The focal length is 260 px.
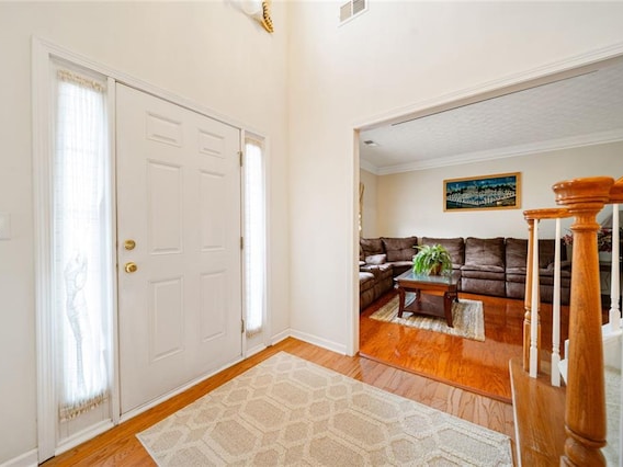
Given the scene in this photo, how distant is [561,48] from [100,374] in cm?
332

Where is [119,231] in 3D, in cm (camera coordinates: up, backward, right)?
(1, -149, -116)

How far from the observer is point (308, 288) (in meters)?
2.66

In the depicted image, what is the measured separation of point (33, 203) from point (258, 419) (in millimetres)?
1686

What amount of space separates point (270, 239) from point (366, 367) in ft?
4.65

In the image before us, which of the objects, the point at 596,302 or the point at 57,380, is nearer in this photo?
the point at 596,302

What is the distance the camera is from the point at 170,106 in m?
1.74

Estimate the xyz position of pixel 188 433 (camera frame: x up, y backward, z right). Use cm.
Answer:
(-114, -144, -71)

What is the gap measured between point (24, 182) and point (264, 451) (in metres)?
1.80

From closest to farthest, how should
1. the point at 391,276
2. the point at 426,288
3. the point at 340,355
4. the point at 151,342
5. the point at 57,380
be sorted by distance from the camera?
1. the point at 57,380
2. the point at 151,342
3. the point at 340,355
4. the point at 426,288
5. the point at 391,276

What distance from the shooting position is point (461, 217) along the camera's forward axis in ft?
17.9

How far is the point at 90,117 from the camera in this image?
141 centimetres

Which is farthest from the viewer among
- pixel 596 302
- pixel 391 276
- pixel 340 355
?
pixel 391 276

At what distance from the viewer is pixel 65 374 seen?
1.32 meters

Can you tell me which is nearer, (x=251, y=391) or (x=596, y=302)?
(x=596, y=302)

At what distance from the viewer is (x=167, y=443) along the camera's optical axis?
4.50 feet

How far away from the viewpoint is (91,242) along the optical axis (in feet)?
4.65

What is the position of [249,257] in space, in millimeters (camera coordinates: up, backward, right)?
(-220, -2379, -587)

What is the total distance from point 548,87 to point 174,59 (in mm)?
3804

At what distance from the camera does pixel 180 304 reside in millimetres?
1799

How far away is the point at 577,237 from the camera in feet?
2.33

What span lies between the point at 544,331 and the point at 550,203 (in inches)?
117

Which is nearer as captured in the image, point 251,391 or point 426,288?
point 251,391
